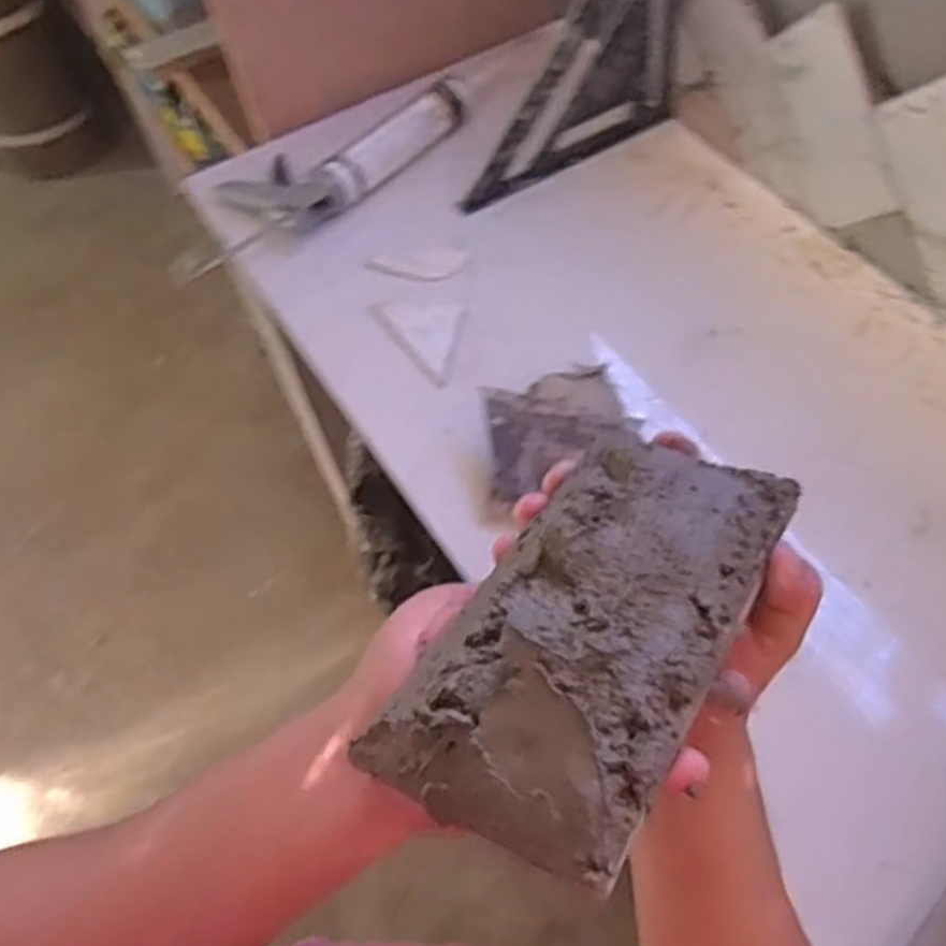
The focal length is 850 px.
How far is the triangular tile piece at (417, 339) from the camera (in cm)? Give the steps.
Opposite edges: (371, 312), (465, 312)
True span ≈ 9.6 cm
Span in the image = 465 − 371 = 94 px
Depth = focal length × true span / span in the image = 850 × 9.6 / 94 = 86.8 cm
